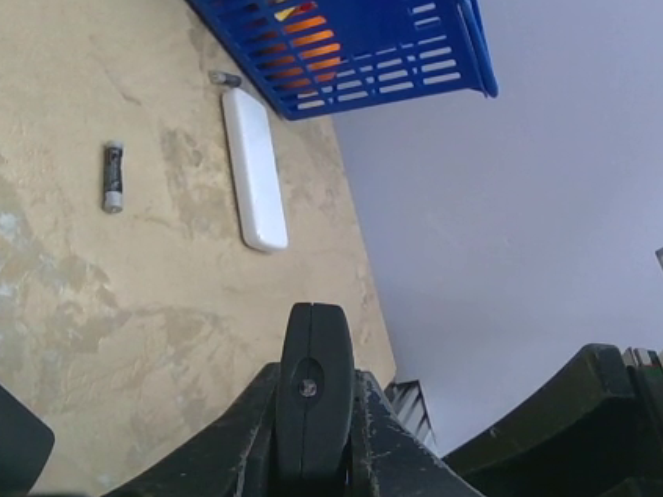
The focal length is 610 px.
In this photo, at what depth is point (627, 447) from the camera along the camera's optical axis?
17.5 centimetres

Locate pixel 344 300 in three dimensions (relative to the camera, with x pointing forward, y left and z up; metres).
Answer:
(0.670, -0.014, -0.057)

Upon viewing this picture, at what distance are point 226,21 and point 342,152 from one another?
32.4cm

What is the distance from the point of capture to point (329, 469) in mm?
99

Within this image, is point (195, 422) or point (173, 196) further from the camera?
point (173, 196)

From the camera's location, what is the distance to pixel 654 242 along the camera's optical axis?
70.2 centimetres

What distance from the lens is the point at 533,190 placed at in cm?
74.1

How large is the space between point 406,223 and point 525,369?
0.242 meters

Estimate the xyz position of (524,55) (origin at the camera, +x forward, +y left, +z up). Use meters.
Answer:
(0.729, -0.230, 0.229)

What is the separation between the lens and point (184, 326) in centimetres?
38.9

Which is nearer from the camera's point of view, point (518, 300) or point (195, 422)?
point (195, 422)

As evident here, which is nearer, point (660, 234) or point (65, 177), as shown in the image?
point (65, 177)

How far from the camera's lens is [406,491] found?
75 mm

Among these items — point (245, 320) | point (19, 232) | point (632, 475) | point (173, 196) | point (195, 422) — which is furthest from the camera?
point (245, 320)

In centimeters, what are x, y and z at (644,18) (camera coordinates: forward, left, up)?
(68.2, -35.2, 25.9)

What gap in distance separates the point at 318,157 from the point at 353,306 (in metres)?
0.173

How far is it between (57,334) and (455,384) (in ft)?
1.988

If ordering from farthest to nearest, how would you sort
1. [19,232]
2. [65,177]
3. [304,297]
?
[304,297]
[65,177]
[19,232]

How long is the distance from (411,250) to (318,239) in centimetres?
19.7

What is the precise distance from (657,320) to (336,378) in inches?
28.35

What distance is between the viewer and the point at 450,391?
80.7cm

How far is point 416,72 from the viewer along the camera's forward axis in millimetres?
551

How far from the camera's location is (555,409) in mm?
188
